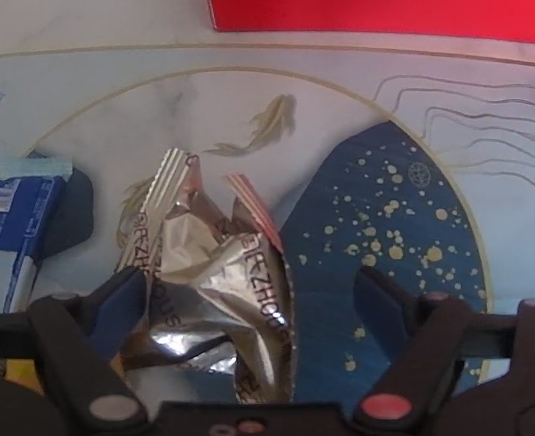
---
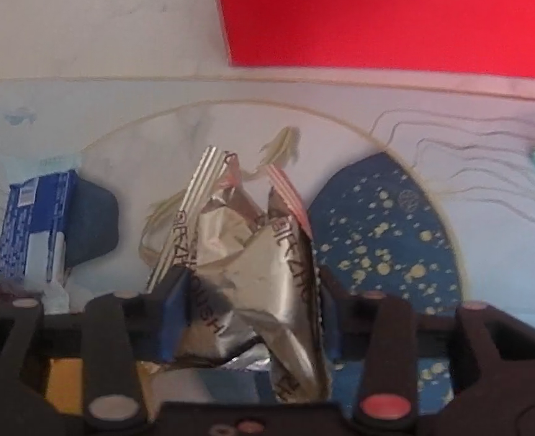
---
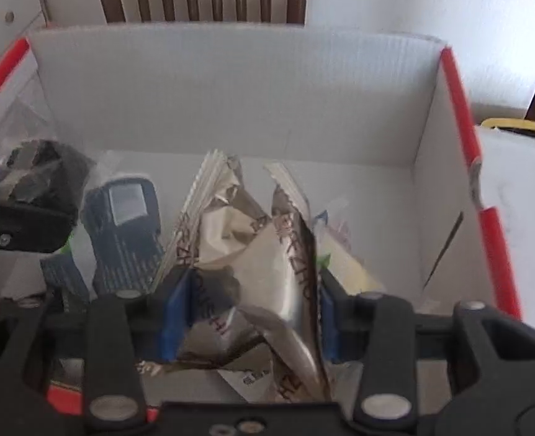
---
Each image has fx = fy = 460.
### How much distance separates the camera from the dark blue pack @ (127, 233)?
Roughly 23.3 cm

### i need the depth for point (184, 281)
Roughly 12.5 cm

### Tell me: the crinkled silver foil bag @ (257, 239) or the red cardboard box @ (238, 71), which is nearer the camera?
The crinkled silver foil bag

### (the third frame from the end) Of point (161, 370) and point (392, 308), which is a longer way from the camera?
Point (161, 370)

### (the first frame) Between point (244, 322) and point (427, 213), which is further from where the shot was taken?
Point (427, 213)

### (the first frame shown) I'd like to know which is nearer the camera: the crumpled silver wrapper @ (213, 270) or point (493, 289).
The crumpled silver wrapper @ (213, 270)

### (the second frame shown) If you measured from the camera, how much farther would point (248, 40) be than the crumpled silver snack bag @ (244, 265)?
Roughly 14.9 cm

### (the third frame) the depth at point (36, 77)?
Roughly 28.2 cm

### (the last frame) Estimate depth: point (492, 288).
Roughly 16.8 cm

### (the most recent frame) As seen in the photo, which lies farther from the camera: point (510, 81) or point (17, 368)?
Point (510, 81)

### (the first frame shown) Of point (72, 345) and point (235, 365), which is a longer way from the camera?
Point (235, 365)

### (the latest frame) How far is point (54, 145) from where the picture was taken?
Roughly 18.1 cm

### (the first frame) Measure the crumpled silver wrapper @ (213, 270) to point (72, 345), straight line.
Roughly 6.1 cm

